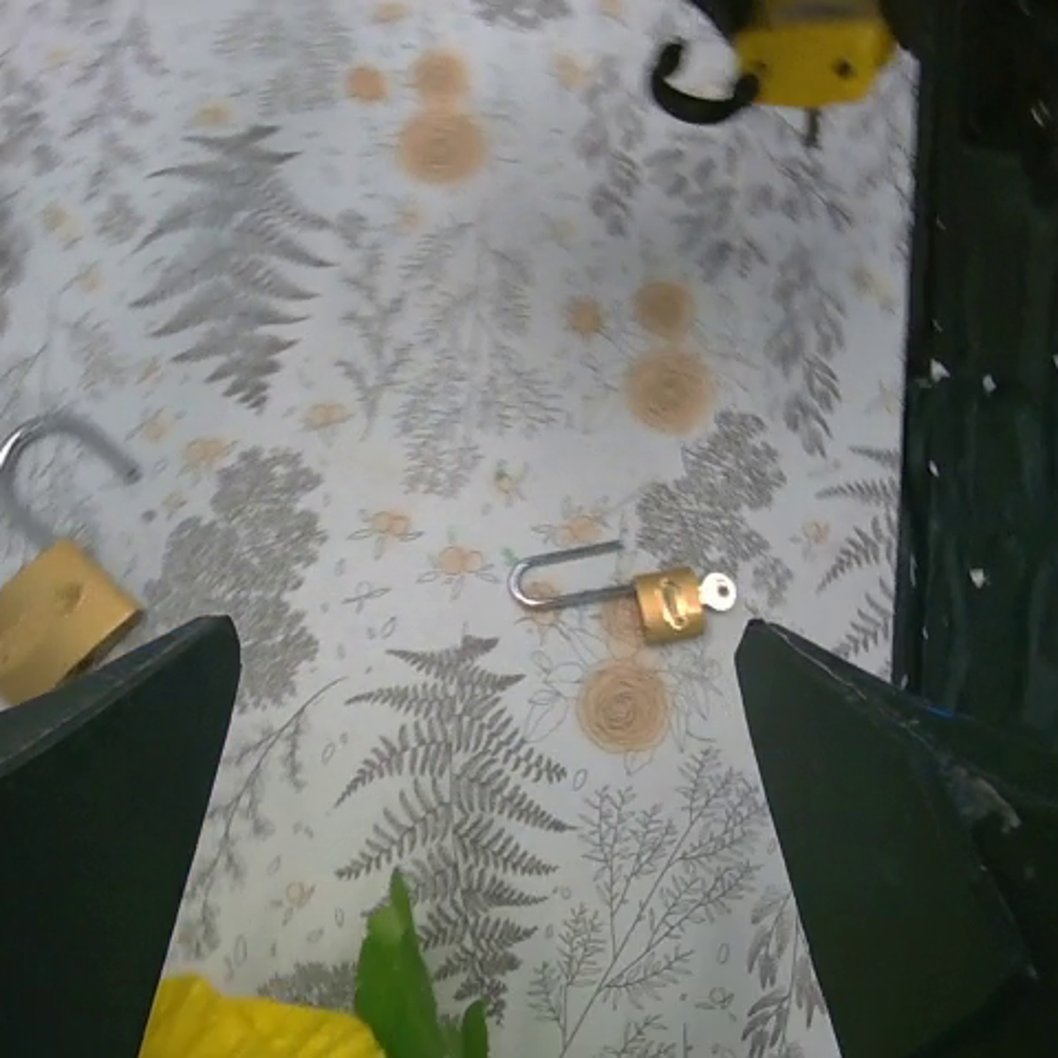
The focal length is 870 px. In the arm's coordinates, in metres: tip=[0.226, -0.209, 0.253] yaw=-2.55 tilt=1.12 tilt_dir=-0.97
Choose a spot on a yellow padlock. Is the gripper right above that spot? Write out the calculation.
Yellow padlock: at (60, 611)
Where the gripper would land: (513, 710)
Gap right in the image ≈ -0.198 m
Gap up in the image ≈ 0.041 m
Image right, in the arm's axes = (cos(yaw), sin(yaw)) = (cos(-2.55), sin(-2.55)) = (-0.830, -0.558)
Image up, in the arm's axes = (-sin(yaw), cos(yaw)) = (0.558, -0.830)
Move = gap right × image right + gap up × image up = -0.198 × (-0.830, -0.558) + 0.041 × (0.558, -0.830) = (0.187, 0.076) m
Target = tip + move = (0.226, -0.209) + (0.187, 0.076) = (0.413, -0.133) m
Distance to move = √(0.187² + 0.076²) = 0.202 m
Lined up (within 0.02 m)? 0.202 ≥ 0.02, so no
